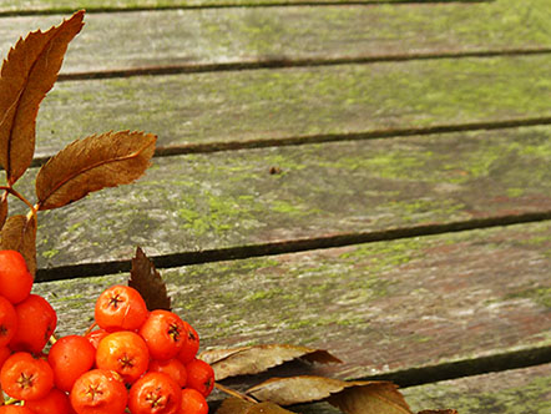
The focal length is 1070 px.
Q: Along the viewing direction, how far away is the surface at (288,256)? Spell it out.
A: three hundred five millimetres
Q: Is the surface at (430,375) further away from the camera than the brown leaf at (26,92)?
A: yep
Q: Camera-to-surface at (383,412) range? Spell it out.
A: two hundred forty millimetres
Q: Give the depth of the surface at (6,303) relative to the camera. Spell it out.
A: one hundred ninety-eight millimetres
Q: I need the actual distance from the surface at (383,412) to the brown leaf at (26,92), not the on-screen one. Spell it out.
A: one hundred five millimetres
